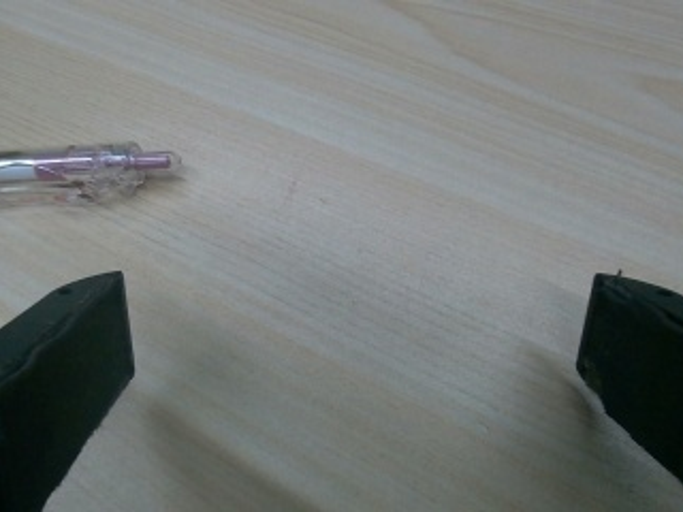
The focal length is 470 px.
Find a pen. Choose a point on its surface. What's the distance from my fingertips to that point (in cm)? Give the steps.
Where the fingertips would meet: at (349, 282), depth ≈ 11.2 cm
Pen: at (75, 176), depth ≈ 12.4 cm
Forward = object depth - fingertip depth = 12.4 - 11.2 = 1.2 cm
Right of the fingertips ≈ -7.2 cm
Down from the fingertips ≈ -2.8 cm
Total distance = √(forward² + right² + down²) = √(1.2² + (-7.2)² + (-2.8)²) = 7.8 cm
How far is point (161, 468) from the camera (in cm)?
9.5
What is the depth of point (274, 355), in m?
0.105
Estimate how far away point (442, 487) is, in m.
0.091
